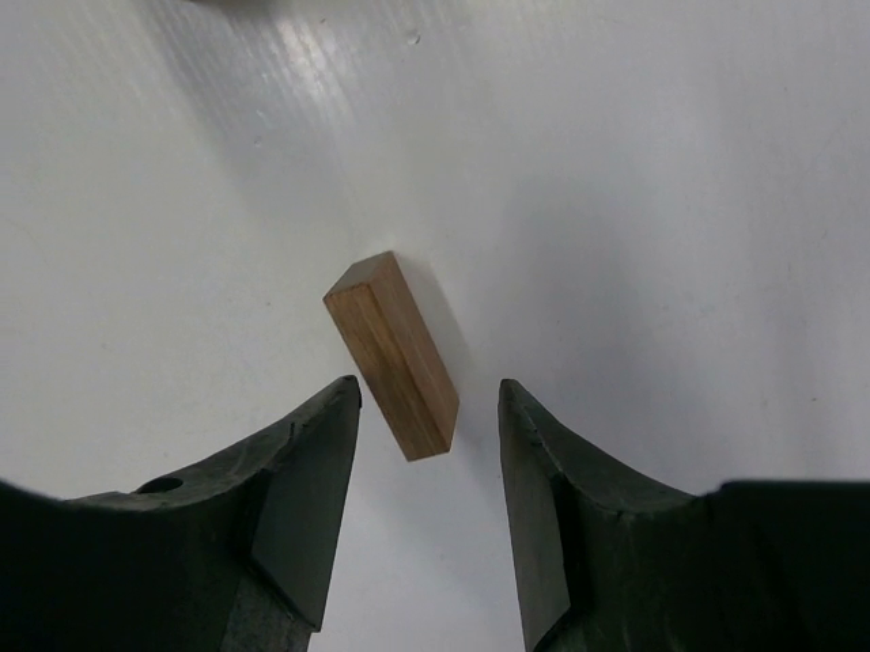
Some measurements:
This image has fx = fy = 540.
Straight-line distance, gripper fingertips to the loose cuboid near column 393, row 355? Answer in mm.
13 millimeters
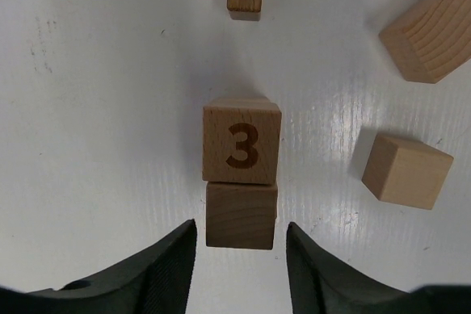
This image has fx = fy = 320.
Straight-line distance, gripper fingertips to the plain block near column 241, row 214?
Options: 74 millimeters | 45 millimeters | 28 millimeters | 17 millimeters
17 millimeters
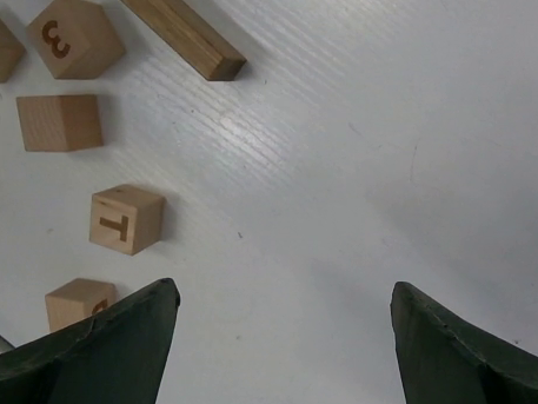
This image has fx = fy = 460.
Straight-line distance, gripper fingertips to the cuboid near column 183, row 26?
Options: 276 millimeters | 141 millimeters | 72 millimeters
141 millimeters
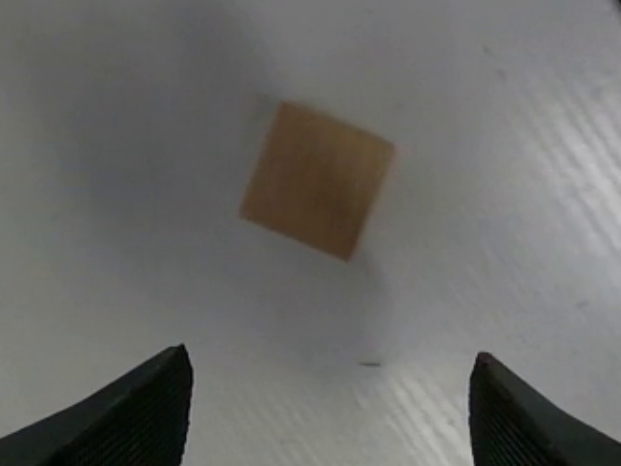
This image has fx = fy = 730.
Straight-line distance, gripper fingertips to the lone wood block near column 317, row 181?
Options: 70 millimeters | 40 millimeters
70 millimeters
